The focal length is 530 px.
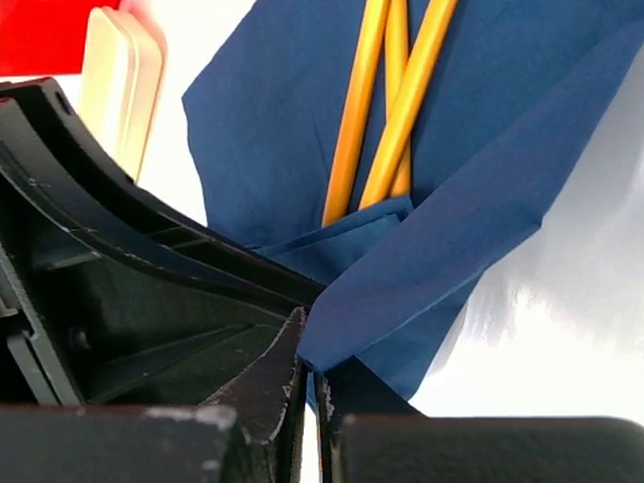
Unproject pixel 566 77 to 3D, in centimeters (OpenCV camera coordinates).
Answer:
(6.2, -4.2, 13.6)

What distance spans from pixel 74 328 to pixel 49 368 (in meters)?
0.013

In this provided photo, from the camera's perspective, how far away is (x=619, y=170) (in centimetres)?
13.3

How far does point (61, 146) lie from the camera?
0.153 m

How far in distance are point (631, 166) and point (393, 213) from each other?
0.231 ft

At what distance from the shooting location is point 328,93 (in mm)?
200

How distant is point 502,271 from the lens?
6.34 inches

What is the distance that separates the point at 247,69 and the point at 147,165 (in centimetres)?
11.2

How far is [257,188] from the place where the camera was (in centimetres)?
24.0

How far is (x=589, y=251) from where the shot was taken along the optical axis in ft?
0.465

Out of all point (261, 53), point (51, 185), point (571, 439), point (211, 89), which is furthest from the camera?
point (211, 89)

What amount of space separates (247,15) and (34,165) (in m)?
0.134

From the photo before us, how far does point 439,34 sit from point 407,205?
53 mm

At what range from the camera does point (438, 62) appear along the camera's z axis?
0.540ft

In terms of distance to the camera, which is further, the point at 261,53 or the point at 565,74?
the point at 261,53

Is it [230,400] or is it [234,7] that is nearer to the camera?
[230,400]

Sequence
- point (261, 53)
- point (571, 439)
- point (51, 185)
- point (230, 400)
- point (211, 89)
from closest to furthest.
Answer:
point (571, 439)
point (230, 400)
point (51, 185)
point (261, 53)
point (211, 89)

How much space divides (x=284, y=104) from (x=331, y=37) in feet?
0.117

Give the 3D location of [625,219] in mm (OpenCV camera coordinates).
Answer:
(77, -6, 134)

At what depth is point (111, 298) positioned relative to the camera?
14.5cm

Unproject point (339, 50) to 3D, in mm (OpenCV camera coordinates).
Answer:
(6, -69, 193)

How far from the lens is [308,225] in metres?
0.219

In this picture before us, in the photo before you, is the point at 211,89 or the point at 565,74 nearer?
the point at 565,74
